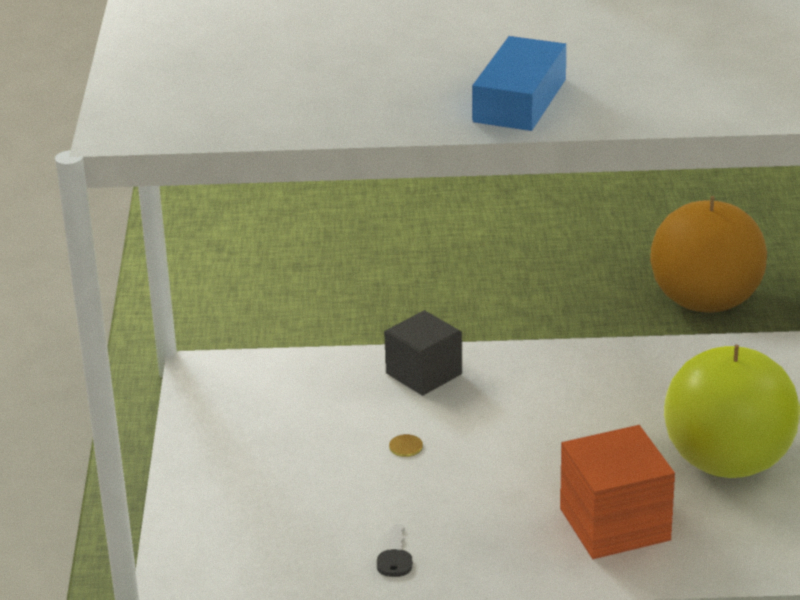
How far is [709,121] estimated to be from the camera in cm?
92.9

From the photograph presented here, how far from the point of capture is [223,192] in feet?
4.847

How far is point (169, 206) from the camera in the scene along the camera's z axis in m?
1.462

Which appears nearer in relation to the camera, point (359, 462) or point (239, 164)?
point (239, 164)

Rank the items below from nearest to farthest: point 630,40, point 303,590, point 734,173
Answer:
point 630,40
point 303,590
point 734,173

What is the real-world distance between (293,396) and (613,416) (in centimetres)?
19.5

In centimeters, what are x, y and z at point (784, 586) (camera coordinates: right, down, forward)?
(20.5, 15.2, 107.3)

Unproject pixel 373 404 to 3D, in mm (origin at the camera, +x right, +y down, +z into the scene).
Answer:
(-16, 63, 1222)

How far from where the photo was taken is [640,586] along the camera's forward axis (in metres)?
1.076

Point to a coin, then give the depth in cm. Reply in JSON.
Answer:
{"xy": [405, 445], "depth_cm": 118.3}

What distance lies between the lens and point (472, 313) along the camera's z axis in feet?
4.374

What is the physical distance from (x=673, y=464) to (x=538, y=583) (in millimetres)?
131

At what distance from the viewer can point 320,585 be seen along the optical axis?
108.4 centimetres

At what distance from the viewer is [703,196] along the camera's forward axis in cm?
145.4

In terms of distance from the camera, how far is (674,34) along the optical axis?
1.008m

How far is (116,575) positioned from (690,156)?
369mm

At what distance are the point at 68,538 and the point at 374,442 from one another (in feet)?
3.772

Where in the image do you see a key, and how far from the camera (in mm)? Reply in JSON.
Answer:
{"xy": [395, 555], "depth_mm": 1098}

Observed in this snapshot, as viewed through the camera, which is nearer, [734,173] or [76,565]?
[76,565]
